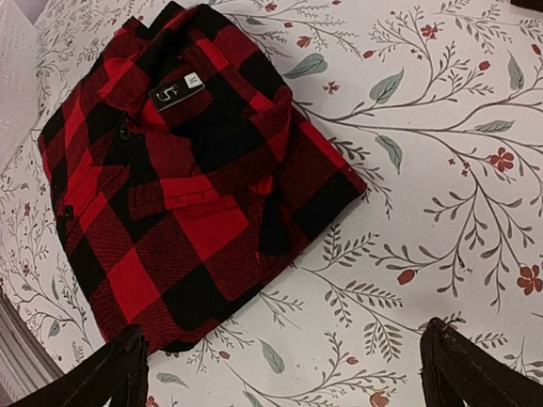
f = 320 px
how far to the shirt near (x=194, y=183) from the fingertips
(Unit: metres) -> 0.116
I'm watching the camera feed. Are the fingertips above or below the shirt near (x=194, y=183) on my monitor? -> below
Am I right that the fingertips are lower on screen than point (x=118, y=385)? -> no
